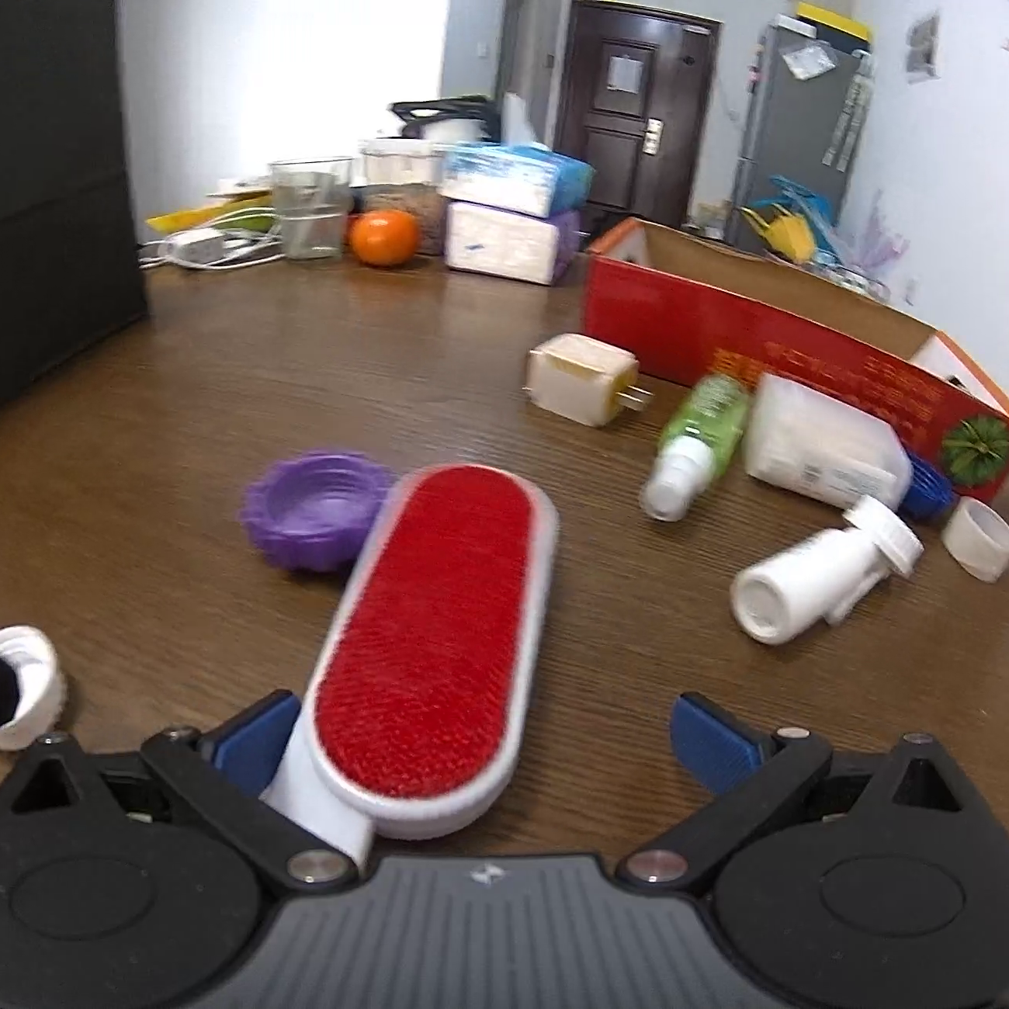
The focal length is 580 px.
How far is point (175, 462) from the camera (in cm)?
24.1
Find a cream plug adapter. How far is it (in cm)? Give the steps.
Pixel: (582, 379)
Edges: (528, 359), (648, 403)
Span in pixels = √((648 − 528)² + (403 − 359)²) = 128 px
True span ≈ 6.5 cm
Distance = focal length × true span ÷ span in pixels = 580 × 6.5 ÷ 128 = 29.5 cm
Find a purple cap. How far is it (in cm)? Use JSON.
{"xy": [312, 521], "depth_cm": 19.6}
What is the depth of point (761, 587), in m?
0.186
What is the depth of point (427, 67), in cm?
190.5
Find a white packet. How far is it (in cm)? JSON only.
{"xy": [826, 455], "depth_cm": 24.3}
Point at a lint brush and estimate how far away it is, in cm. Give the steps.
Pixel: (431, 629)
Edges: (331, 627), (528, 706)
Span in pixels = √((528 − 331)² + (706 − 627)²) = 212 px
True span ≈ 5.5 cm
Distance = focal length × true span ÷ span in pixels = 580 × 5.5 ÷ 212 = 15.0 cm
